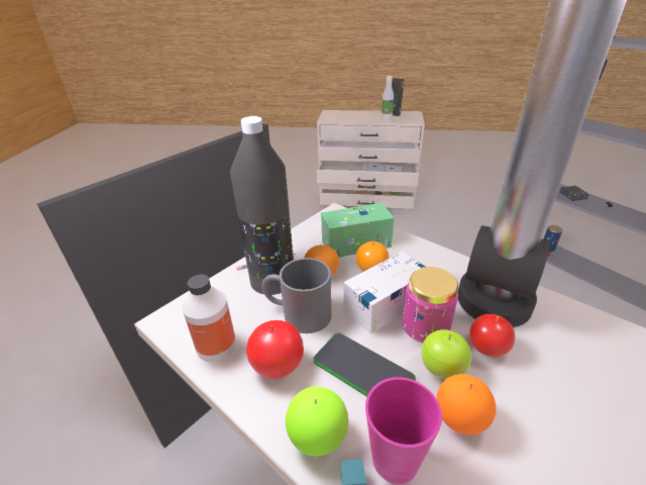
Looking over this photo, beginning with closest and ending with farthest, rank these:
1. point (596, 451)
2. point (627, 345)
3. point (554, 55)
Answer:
point (554, 55), point (596, 451), point (627, 345)

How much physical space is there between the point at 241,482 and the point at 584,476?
0.955 meters

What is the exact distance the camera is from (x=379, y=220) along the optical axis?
2.570 ft

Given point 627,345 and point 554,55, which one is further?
point 627,345

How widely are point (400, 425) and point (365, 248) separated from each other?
33.4 centimetres

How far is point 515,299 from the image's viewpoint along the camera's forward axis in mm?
641

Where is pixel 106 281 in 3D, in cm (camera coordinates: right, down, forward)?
(-47.8, 8.6, 86.2)

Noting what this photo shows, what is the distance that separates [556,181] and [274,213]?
406mm

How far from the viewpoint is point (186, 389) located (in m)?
1.185

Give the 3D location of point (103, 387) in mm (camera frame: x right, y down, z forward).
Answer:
(-784, 517, 1395)

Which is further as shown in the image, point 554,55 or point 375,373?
point 375,373

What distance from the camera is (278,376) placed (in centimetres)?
54.8

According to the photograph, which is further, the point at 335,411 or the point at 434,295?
the point at 434,295

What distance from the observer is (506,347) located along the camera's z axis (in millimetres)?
564

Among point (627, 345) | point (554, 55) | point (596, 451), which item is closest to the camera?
point (554, 55)

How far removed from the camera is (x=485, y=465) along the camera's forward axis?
1.539 feet

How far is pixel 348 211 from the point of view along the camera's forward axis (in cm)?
81.2

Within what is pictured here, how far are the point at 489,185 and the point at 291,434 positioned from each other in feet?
8.056

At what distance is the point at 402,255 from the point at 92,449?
1.178 metres

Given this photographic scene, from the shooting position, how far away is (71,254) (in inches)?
30.83

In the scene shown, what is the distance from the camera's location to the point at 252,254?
0.675 m

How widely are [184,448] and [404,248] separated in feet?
3.107

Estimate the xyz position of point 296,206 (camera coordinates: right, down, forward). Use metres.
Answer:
(-0.165, -0.221, 2.404)
